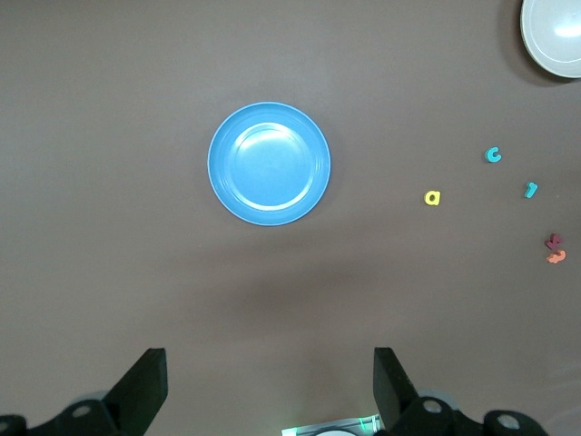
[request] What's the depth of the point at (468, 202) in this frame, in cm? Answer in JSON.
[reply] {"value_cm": 61.6}
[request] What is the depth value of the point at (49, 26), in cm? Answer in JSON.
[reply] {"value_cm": 53.7}
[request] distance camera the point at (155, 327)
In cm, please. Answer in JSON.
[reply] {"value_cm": 63.7}
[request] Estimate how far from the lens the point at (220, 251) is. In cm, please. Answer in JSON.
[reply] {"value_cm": 61.5}
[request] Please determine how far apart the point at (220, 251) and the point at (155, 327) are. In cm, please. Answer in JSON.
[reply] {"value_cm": 18.8}
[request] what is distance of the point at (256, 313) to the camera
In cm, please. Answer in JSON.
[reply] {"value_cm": 64.0}
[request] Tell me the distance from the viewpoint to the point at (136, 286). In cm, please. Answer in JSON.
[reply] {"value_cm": 62.1}
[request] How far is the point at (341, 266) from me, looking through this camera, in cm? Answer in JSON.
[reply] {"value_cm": 62.9}
